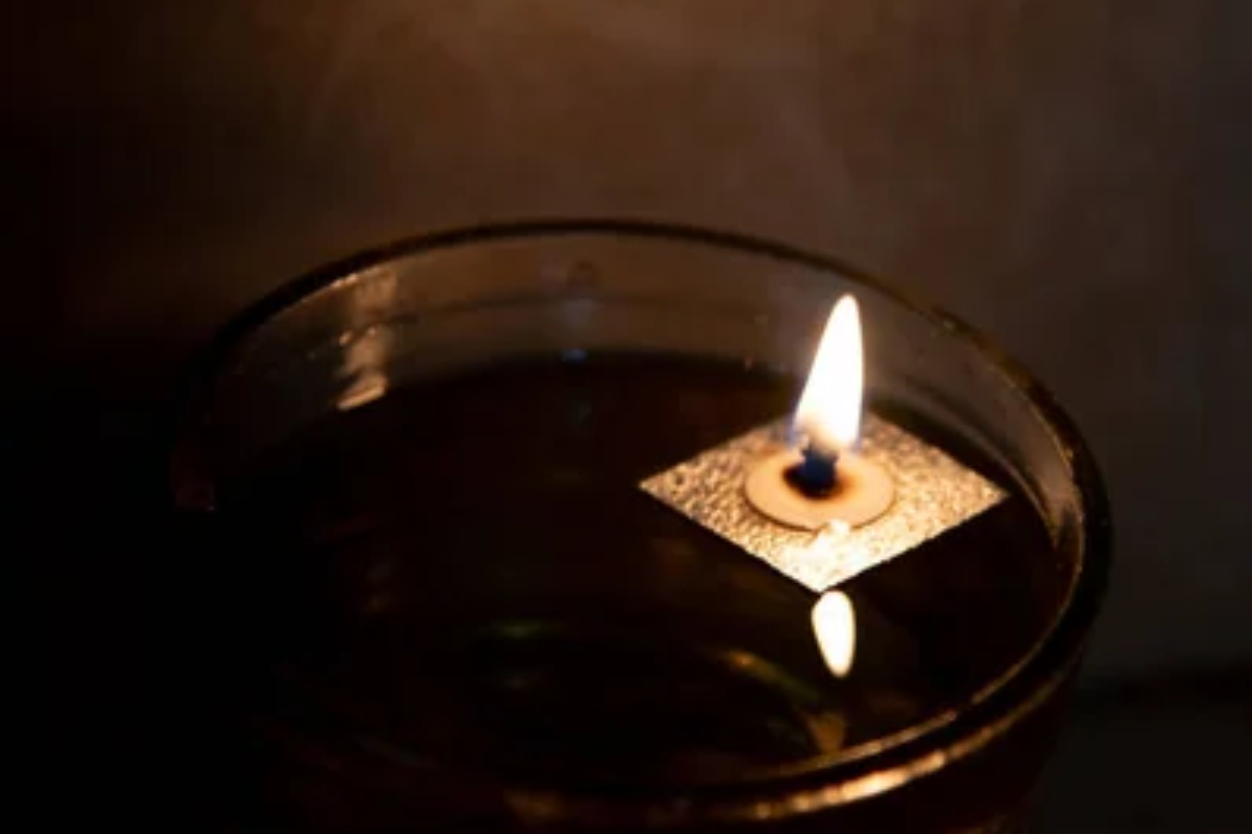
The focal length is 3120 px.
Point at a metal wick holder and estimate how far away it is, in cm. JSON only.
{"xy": [838, 542], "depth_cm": 30.3}
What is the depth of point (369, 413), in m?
0.314
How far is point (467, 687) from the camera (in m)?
0.297
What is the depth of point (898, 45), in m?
0.329
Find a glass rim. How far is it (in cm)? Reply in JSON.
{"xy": [800, 775], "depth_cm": 26.0}
